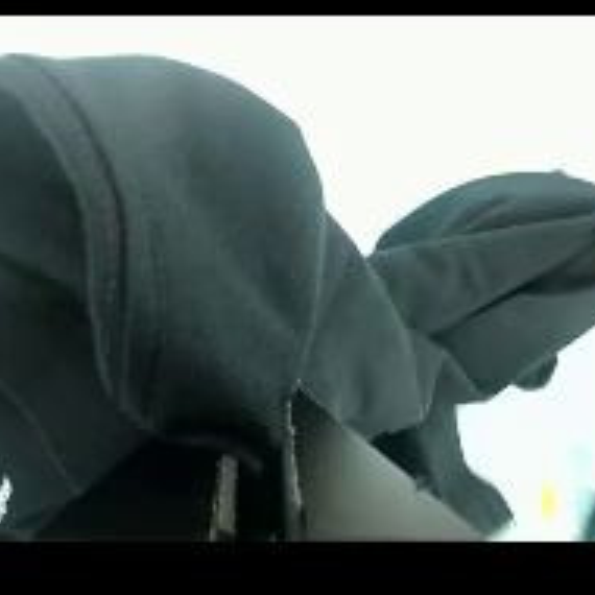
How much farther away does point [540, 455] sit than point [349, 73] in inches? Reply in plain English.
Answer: Measured from the camera, point [540, 455] sits behind point [349, 73] by 4.0 inches.
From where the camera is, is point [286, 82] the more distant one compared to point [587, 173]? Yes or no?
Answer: No
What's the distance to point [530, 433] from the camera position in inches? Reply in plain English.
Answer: The range from the camera to point [530, 433] is 25.4 inches.
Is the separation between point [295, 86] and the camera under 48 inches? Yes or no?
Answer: Yes
